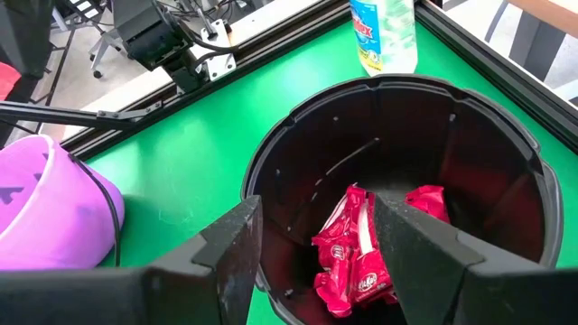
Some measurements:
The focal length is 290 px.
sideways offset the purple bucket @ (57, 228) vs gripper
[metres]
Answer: 0.27 m left.
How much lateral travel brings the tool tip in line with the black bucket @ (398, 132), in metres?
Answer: 0.08 m right.
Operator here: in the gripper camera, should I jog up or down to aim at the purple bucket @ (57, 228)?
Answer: Down.
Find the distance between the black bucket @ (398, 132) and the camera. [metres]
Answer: 0.25 m.
